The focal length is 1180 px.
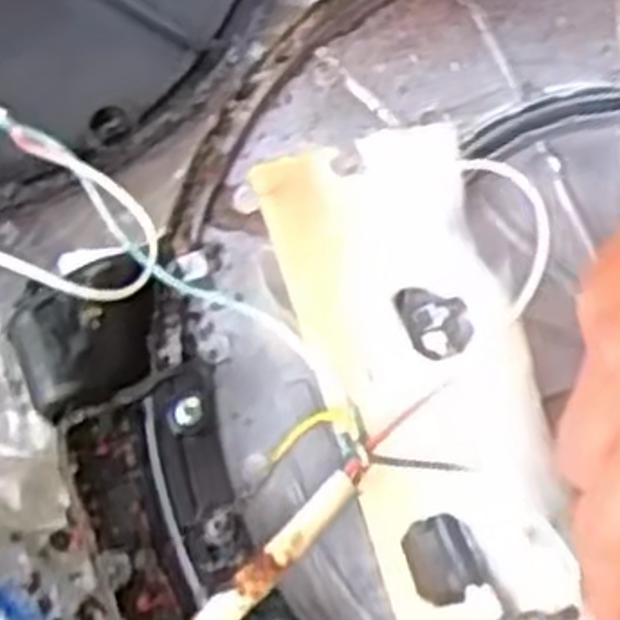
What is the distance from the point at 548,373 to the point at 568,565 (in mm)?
64

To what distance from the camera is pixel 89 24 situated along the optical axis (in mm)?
460

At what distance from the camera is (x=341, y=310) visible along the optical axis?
0.385 m

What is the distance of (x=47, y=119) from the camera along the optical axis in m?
0.456

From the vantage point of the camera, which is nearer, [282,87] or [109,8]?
[282,87]

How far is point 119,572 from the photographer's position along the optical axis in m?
0.370

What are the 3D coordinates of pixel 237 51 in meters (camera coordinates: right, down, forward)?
(-0.027, -0.098, 0.442)

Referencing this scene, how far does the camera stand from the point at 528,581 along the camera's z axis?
14.69 inches

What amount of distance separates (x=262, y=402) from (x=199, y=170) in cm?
8.1

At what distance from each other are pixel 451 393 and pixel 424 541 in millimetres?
46

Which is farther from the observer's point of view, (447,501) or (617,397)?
(447,501)

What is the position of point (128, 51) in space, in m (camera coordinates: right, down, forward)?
(-0.072, -0.103, 0.457)

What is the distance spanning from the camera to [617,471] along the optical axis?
0.320 metres

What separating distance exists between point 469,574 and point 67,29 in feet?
0.833

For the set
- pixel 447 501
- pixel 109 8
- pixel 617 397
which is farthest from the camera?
pixel 109 8

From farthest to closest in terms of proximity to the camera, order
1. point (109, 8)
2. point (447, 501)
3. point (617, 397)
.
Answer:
point (109, 8), point (447, 501), point (617, 397)

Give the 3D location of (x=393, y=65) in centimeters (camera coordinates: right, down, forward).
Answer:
(3.0, -8.7, 41.7)

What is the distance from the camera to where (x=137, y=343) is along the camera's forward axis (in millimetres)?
377

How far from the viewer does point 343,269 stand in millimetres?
389

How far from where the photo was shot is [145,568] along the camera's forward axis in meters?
0.384

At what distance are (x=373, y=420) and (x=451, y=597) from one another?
0.058m

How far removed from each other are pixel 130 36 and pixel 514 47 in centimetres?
14.9
